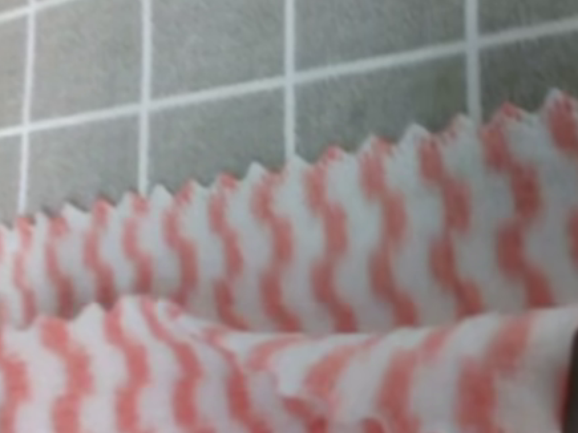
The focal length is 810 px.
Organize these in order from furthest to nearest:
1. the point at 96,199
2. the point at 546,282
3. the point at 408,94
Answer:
the point at 96,199
the point at 408,94
the point at 546,282

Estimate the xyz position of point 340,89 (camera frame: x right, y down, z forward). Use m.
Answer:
(0.013, -0.031, 0.195)

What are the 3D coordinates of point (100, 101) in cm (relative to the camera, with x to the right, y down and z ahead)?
(-5.5, -3.4, 23.9)

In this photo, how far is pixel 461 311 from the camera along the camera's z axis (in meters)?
0.17

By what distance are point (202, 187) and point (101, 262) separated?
37 millimetres

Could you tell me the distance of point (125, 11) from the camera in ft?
0.78

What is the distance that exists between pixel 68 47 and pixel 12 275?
0.07 metres

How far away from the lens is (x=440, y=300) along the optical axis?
17.3 centimetres

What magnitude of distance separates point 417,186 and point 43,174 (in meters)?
0.12

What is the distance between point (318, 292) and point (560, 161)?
6.2 centimetres

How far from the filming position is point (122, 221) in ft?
0.73

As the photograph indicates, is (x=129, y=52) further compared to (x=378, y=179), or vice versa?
(x=129, y=52)

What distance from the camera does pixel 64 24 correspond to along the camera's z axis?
0.25 metres

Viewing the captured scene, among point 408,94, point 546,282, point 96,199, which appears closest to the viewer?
point 546,282

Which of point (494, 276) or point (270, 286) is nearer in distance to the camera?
point (494, 276)

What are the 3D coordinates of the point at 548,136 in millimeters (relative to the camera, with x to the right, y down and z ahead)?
(54, -17, 166)

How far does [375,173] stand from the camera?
0.19m

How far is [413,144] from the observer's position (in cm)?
18.3

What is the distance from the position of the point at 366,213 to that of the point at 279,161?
2.9 cm

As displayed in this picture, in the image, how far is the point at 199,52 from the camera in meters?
0.22

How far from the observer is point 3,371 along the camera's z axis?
0.19m

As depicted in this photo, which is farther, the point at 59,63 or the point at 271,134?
the point at 59,63
